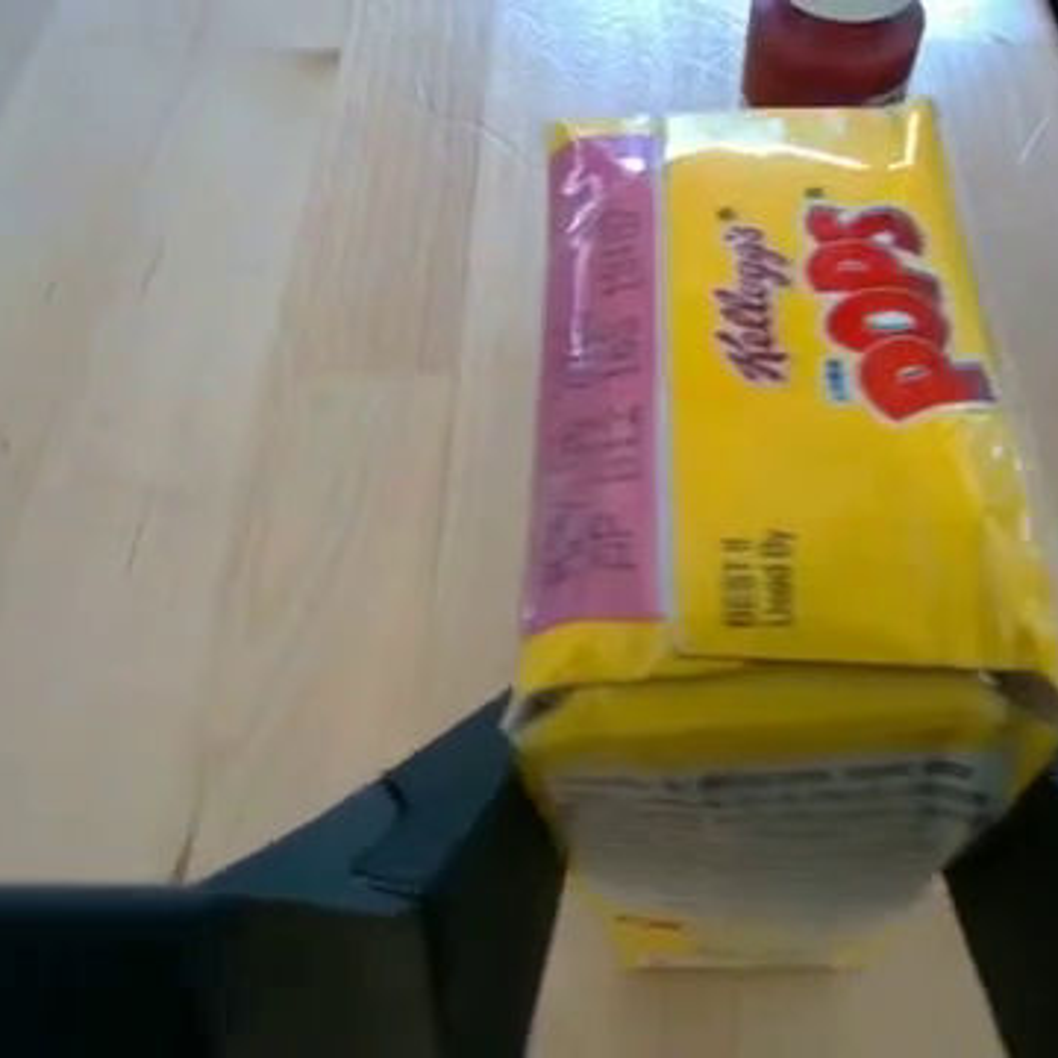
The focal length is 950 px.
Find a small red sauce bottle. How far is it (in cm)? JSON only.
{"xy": [803, 57], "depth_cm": 18.2}
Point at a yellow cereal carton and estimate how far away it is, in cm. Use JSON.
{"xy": [789, 718], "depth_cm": 6.6}
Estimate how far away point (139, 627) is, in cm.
19.9
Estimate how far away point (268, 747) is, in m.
0.187
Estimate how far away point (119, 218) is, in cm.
25.8
